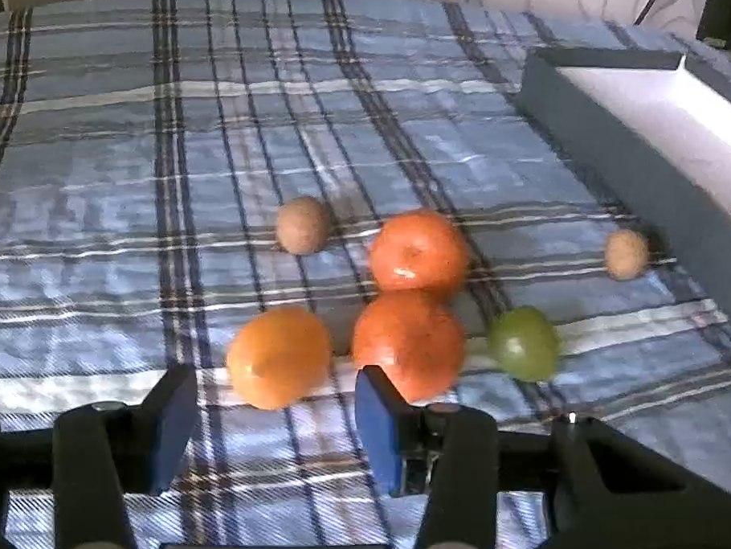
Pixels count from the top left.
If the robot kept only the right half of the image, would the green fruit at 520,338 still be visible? yes
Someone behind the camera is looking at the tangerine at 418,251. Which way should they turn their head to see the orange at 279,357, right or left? left
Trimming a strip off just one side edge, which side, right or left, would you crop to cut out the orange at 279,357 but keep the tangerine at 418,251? left
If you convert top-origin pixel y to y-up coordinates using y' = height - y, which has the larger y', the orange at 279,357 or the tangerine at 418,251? the tangerine
